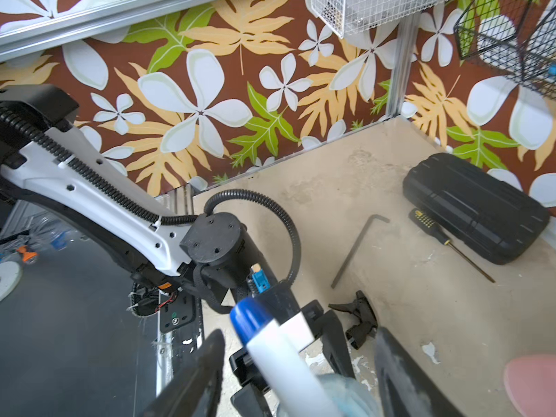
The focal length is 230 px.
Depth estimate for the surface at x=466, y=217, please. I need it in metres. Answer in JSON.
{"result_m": 0.426}
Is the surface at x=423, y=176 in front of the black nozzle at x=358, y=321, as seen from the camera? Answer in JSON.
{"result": false}
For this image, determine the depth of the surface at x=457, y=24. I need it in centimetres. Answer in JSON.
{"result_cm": 39.4}
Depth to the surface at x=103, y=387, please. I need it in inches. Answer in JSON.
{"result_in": 18.5}
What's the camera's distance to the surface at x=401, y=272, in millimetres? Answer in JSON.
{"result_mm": 460}
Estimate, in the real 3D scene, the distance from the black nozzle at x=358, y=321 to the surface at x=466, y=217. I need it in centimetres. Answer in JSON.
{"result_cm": 28.2}
